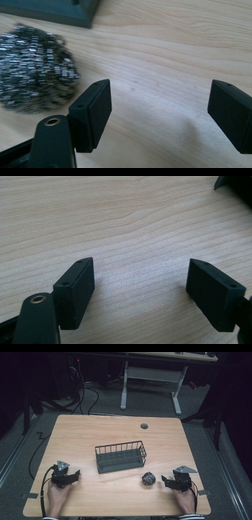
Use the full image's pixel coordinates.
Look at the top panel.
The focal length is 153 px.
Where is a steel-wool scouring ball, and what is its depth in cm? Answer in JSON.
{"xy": [31, 82], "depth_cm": 9.7}
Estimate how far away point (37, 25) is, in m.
0.18
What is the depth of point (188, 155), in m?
0.11
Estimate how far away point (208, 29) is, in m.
0.17
